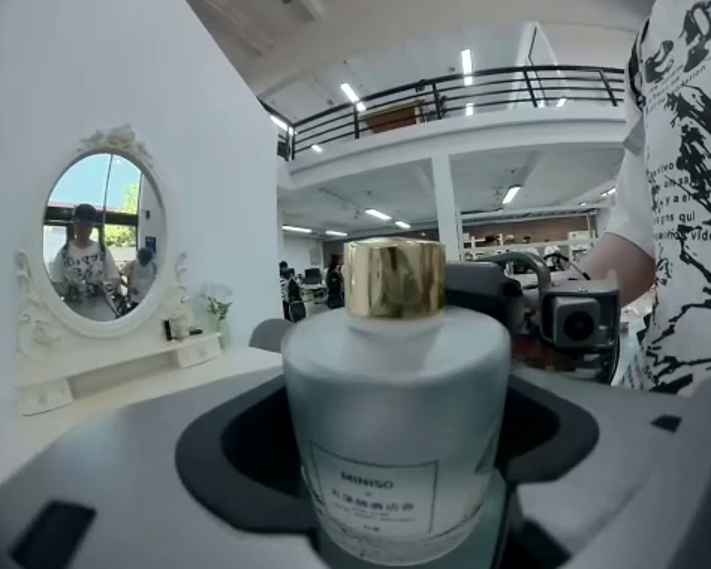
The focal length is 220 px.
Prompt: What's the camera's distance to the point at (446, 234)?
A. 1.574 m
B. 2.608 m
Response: B.

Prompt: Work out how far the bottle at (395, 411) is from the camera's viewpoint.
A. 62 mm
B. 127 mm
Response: A.

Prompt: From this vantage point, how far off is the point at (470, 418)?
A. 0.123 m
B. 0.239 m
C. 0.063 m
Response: C.

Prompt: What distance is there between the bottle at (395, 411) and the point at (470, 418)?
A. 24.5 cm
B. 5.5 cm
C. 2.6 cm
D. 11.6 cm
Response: C.

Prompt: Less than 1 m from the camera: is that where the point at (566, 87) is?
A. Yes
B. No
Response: B.

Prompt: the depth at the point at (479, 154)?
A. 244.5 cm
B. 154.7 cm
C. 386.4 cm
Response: A.

